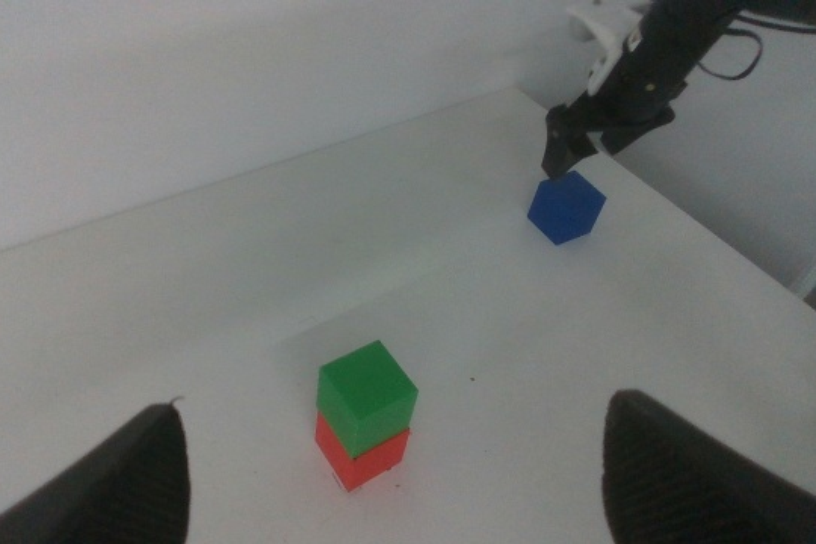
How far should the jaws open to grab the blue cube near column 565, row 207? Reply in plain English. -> I'd put it at 0.071 m.
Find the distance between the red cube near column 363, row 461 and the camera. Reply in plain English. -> Estimated at 0.486 m.
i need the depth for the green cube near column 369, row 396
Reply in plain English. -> Approximately 0.449 m.
